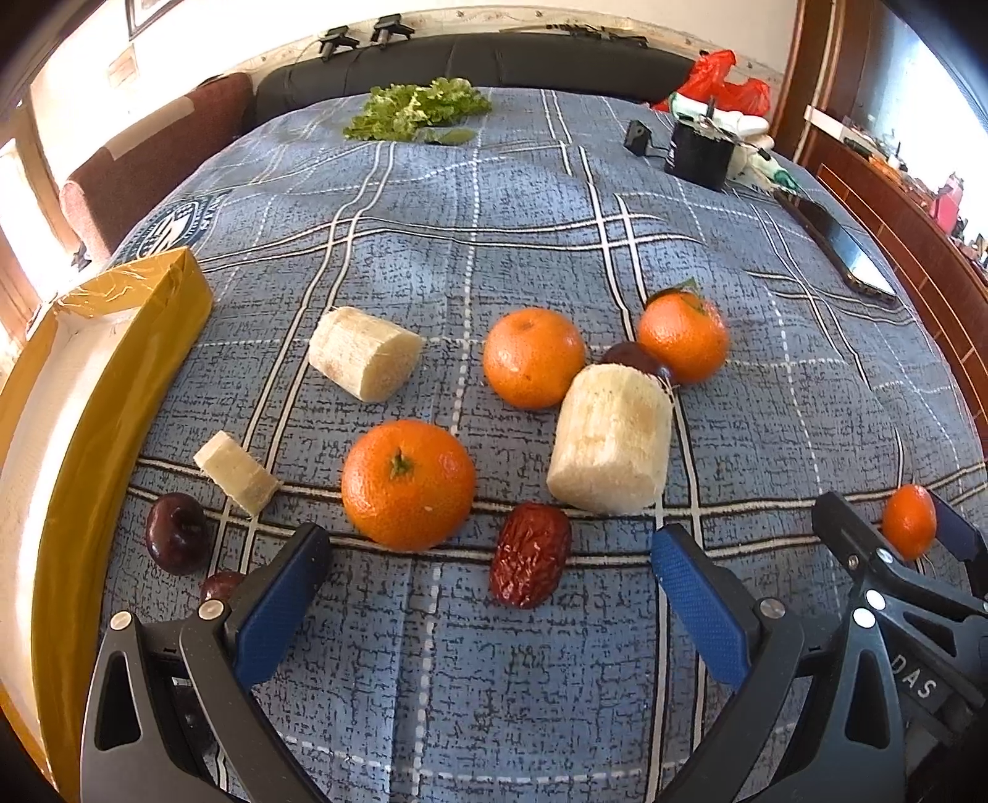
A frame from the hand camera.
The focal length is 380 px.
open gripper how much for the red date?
20 millimetres.
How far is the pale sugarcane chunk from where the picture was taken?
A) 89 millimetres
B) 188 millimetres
A
